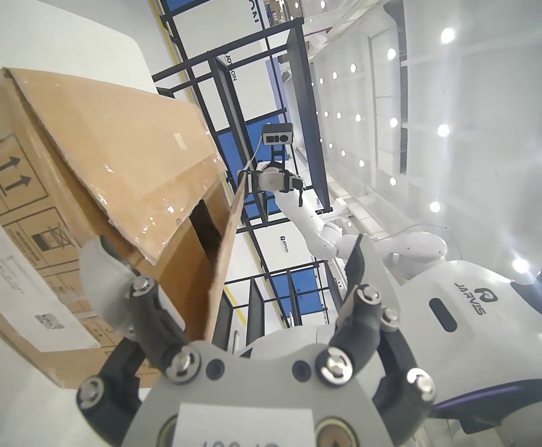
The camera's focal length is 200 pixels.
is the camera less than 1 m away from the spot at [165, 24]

No

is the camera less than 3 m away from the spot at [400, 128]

No

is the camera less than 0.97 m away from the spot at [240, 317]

No

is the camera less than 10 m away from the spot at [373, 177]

Yes

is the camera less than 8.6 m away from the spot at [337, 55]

Yes

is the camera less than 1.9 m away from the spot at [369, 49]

No

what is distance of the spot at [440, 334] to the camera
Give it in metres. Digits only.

0.33

